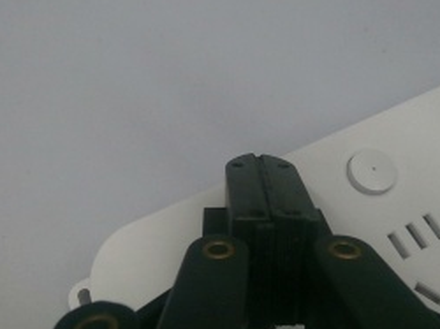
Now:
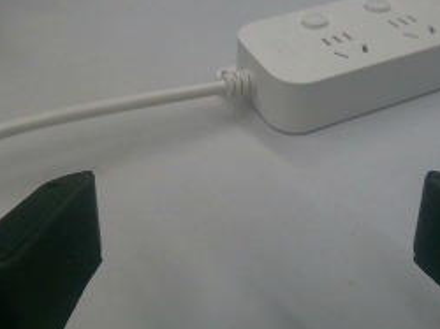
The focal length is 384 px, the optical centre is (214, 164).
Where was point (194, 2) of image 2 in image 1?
[53, 27]
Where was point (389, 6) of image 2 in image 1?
[387, 176]
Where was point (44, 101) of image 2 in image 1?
out of view
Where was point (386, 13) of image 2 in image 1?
[379, 197]
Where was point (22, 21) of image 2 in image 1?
out of view
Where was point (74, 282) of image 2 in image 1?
on the gripper
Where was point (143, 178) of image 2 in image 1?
out of view
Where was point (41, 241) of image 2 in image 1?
on the gripper
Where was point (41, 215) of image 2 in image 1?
on the gripper
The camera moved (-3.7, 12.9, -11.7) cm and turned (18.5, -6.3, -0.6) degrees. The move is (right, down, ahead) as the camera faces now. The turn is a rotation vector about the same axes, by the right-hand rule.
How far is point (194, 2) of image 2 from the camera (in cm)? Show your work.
Match in image 1: (53, 27)
Lens distortion: small
Corrected for the turn = (53, 27) rotated by (-18.5, 6.3, 0.6) degrees = (109, 158)
Disparity in y = 158 - 2 = 156 px
Pixels from centre = 158 - 164 = -6 px
Depth = (focal length × move down - pixels from centre × move ahead) / disparity = (384 × 12.9 - (-6) × (-11.7)) / 156 = (4953.6 - 70.2) / 156 = 4883.4 / 156 = 31.3 cm
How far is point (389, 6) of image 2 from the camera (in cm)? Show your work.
Match in image 1: (387, 176)
Lens distortion: small
Corrected for the turn = (387, 176) rotated by (-18.5, 6.3, 0.6) degrees = (454, 313)
Disparity in y = 313 - 6 = 307 px
Pixels from centre = 313 - 164 = 149 px
Depth = (focal length × move down - pixels from centre × move ahead) / disparity = (384 × 12.9 - 149 × (-11.7)) / 307 = (4953.6 - (-1743.3)) / 307 = 6696.9 / 307 = 21.8 cm
